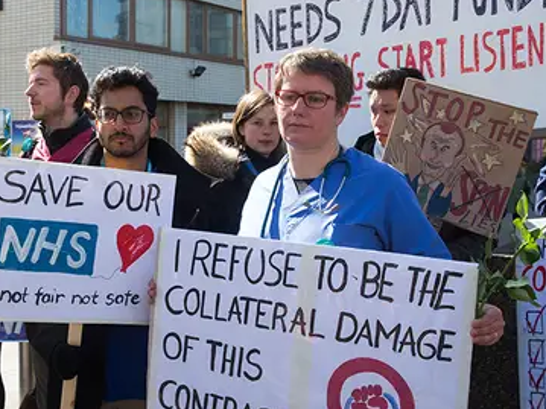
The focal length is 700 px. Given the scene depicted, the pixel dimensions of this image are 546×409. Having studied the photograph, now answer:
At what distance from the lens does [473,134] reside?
3114 mm

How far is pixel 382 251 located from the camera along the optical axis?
6.93 ft

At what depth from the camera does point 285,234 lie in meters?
2.29

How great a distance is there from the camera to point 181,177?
2.77m

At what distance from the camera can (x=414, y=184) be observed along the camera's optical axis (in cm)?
306

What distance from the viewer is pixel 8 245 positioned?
2421 millimetres

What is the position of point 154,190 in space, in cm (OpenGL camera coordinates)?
(-43, 5, -250)

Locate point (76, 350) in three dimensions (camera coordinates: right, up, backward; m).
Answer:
(-0.72, -0.54, -2.52)

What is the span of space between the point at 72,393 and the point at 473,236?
76.3 inches

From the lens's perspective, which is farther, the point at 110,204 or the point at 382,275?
the point at 110,204

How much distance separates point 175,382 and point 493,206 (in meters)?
1.62

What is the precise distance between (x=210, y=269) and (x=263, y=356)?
0.33 meters

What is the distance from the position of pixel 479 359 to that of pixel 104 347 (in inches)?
77.8

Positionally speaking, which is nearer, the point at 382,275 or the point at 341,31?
the point at 382,275

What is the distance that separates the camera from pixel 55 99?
347 centimetres

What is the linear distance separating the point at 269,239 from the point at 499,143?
1.40m

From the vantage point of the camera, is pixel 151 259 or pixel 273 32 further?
pixel 273 32

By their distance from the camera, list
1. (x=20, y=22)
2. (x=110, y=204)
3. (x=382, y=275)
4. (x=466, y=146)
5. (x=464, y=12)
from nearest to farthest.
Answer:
(x=382, y=275)
(x=110, y=204)
(x=466, y=146)
(x=464, y=12)
(x=20, y=22)

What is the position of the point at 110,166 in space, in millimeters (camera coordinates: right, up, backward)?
(-655, 153, -2757)

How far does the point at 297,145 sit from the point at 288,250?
0.34 m

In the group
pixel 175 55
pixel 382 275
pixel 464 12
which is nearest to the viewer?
pixel 382 275

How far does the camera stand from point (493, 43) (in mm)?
3622

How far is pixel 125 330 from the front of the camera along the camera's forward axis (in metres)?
2.66
